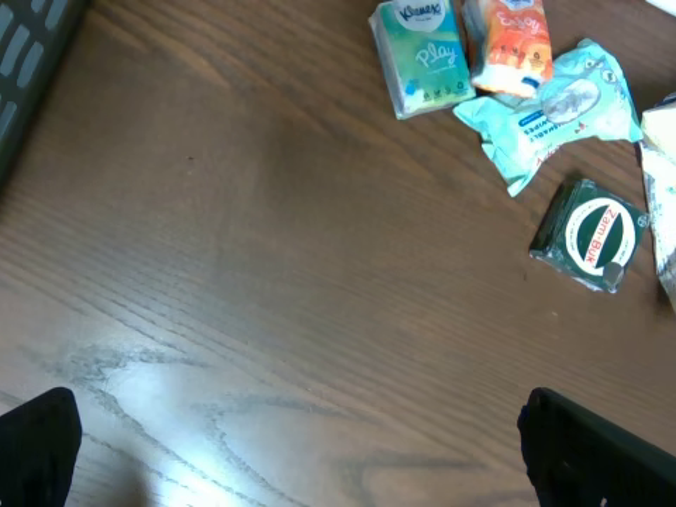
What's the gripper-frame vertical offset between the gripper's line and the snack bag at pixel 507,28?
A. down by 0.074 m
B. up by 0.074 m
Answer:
B
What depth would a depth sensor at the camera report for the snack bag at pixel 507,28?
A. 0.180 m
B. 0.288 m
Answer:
B
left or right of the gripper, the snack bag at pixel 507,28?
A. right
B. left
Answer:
A
